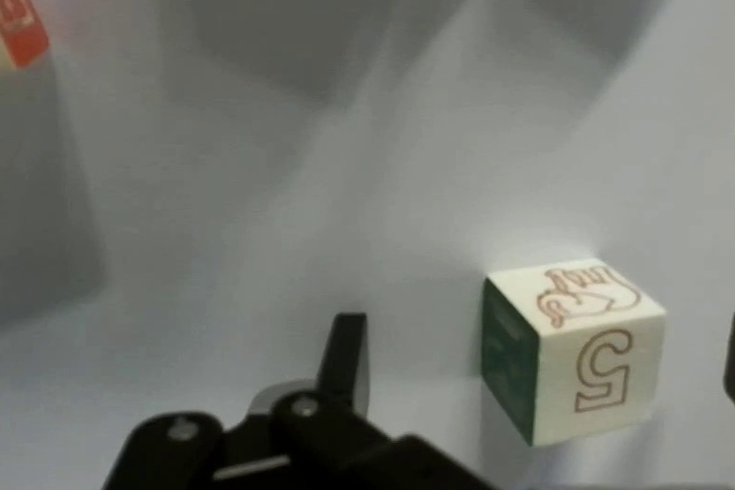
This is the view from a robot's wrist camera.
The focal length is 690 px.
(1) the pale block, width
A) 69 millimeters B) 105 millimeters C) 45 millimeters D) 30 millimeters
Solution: C
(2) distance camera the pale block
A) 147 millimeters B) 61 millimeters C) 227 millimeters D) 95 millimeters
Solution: A
